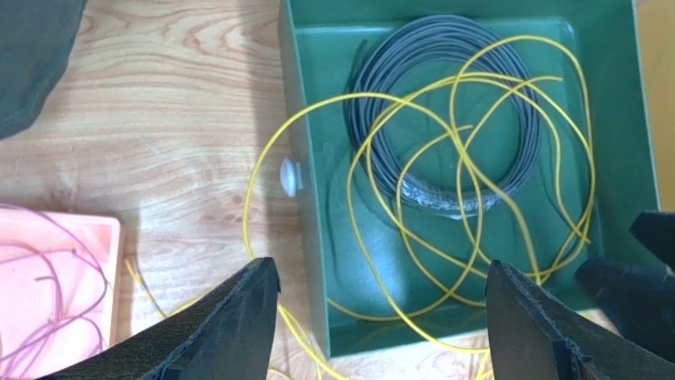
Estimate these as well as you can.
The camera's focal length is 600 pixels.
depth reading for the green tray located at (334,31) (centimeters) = 35.7
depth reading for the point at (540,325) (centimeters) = 9.6
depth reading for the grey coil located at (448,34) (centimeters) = 35.4
